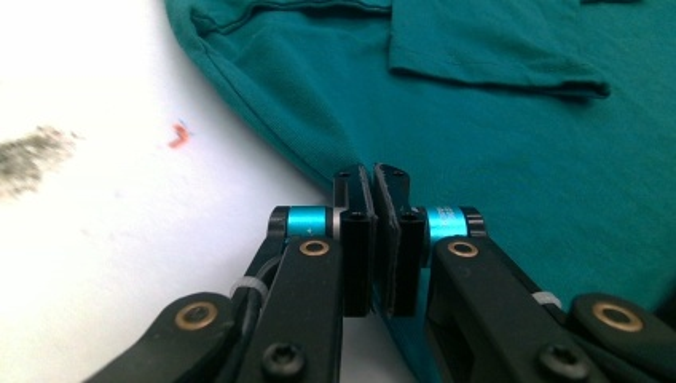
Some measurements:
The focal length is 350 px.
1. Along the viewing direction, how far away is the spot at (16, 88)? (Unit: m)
Roughly 0.137 m from the viewpoint.
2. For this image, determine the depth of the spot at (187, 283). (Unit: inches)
It's roughly 4.1 in from the lens.
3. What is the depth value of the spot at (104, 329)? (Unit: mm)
Roughly 96 mm from the viewpoint.
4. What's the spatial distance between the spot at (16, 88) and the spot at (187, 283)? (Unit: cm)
11.1 cm or so.
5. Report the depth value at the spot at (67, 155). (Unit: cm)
The depth is 12.3 cm.
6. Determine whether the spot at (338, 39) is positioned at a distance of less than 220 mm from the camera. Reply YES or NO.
YES
